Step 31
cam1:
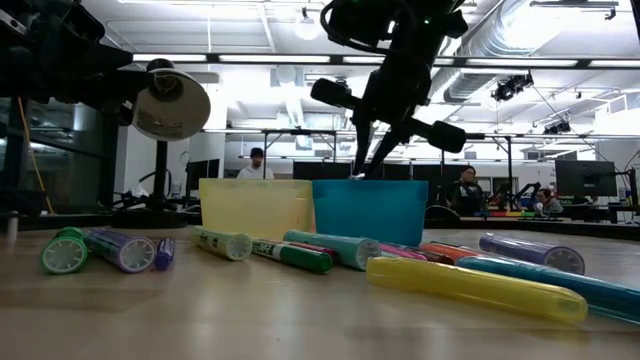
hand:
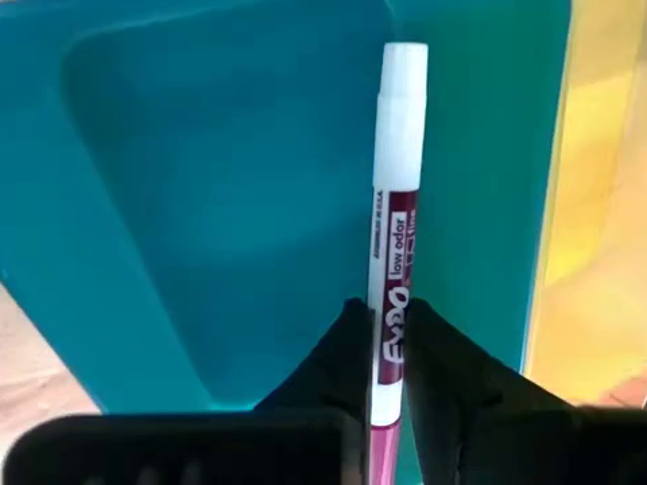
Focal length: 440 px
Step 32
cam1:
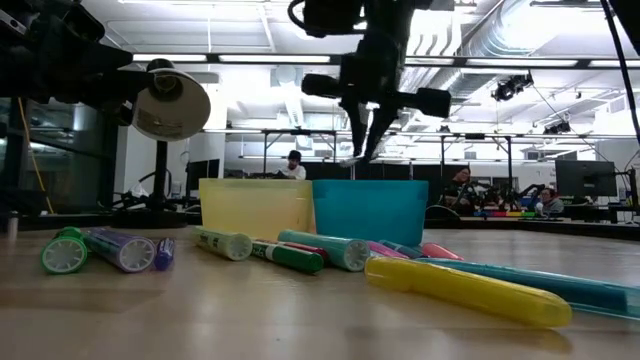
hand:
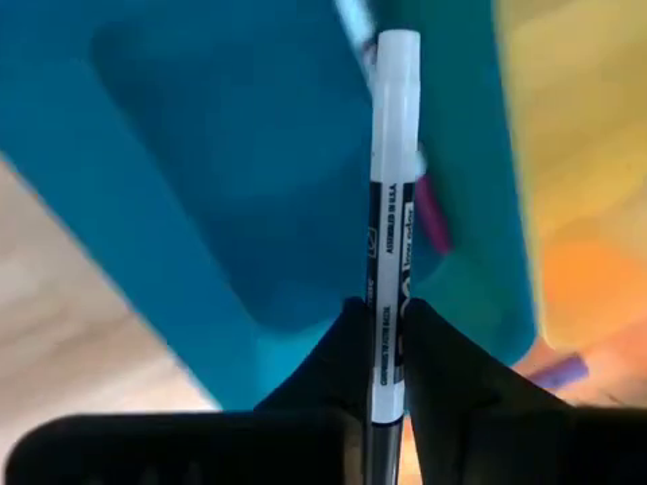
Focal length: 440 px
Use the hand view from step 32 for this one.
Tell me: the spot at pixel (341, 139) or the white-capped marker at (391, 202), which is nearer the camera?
white-capped marker at (391, 202)
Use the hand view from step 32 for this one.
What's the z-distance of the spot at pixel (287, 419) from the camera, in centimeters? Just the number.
3.6
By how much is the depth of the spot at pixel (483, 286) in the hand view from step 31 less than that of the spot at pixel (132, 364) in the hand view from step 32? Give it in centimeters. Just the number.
7.5
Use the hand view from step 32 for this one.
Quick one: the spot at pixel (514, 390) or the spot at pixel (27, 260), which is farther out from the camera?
spot at pixel (27, 260)
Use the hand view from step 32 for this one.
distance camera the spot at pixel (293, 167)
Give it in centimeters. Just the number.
19.0
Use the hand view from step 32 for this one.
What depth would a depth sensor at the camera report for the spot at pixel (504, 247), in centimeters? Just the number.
16.5
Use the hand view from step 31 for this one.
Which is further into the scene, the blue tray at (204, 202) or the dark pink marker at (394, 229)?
blue tray
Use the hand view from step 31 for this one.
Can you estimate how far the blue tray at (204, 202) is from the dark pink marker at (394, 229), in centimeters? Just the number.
8.4
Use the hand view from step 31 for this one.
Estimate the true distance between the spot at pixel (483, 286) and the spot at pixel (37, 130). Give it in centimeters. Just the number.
14.4
